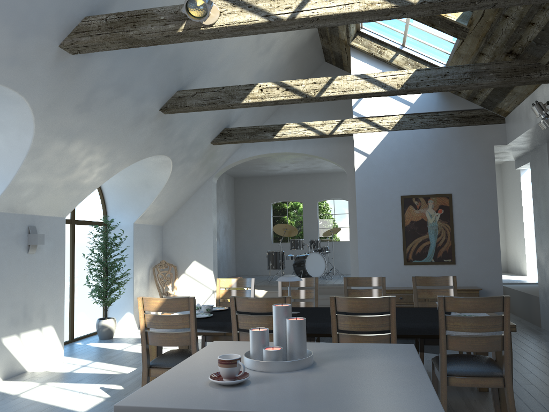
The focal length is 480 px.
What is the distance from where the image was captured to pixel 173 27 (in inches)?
150

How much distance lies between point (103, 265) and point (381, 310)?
5294 mm

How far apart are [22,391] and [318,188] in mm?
10253

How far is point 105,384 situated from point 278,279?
2170 millimetres

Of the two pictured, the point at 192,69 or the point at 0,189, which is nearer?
the point at 0,189

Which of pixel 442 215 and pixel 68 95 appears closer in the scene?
pixel 68 95

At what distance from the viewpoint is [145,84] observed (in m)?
5.32

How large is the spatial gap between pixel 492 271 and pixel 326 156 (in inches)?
136

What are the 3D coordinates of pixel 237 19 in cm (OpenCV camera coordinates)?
(-29, -146, 372)

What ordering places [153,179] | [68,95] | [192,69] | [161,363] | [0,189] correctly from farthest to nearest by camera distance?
[153,179] > [192,69] > [0,189] > [68,95] > [161,363]

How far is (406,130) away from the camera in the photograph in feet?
23.9

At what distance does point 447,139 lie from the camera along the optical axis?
715 centimetres

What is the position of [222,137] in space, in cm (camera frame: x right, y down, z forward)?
(-86, -113, 786)

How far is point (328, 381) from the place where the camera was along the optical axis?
1.74m

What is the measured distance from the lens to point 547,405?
3.96m

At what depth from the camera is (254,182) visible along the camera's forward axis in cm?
1433

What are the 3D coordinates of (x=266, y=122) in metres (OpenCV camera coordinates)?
(-0.16, -1.60, 9.04)

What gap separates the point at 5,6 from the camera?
134 inches

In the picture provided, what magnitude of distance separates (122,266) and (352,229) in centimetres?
407

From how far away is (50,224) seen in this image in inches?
236

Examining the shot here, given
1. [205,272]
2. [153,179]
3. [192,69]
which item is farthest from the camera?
[205,272]

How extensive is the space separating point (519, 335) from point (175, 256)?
5.99m
